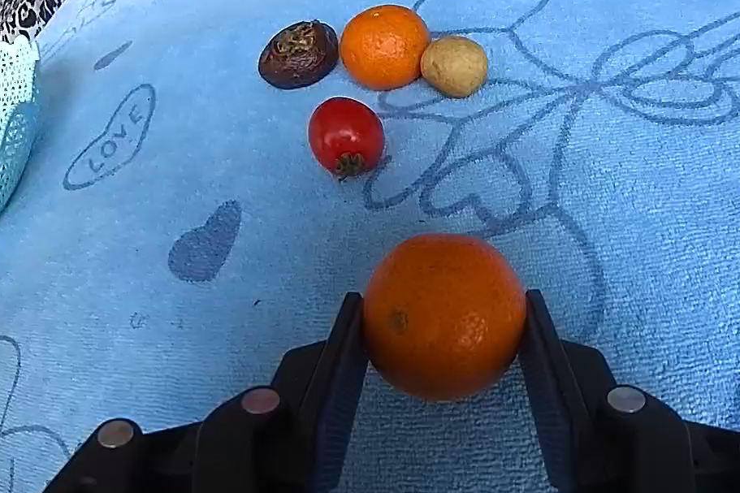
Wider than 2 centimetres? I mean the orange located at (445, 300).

Yes.

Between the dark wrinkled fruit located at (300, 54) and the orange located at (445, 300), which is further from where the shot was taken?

The dark wrinkled fruit.

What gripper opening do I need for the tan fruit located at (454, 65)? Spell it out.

Three centimetres.

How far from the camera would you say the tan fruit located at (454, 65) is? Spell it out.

Nineteen centimetres.

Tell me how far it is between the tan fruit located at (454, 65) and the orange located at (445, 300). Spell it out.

Eleven centimetres.

